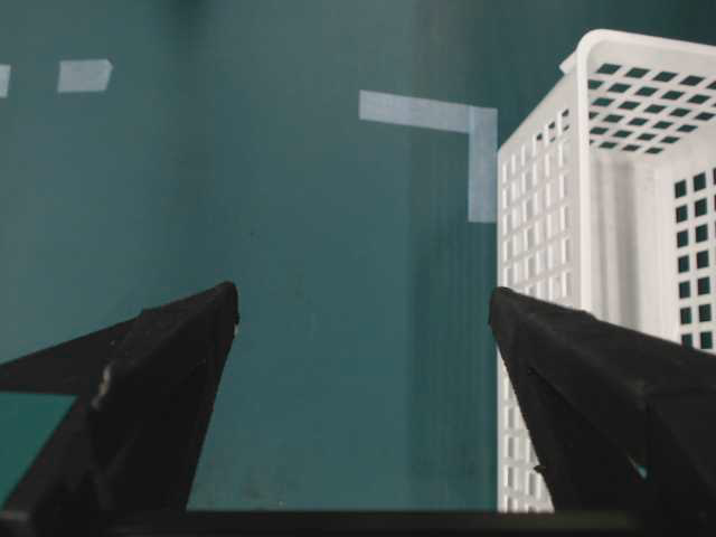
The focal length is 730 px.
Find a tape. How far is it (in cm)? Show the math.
Pixel: (81, 75)
Edges: (59, 76), (110, 76)
Size in the image = 110 - 59 = 51 px
Real size ≈ 2.6 cm
Depth = focal length * real size / size in the image = 730 * 2.6 / 51 = 37.2 cm
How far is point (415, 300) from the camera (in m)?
0.417
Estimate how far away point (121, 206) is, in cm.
39.0
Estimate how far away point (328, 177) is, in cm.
41.6
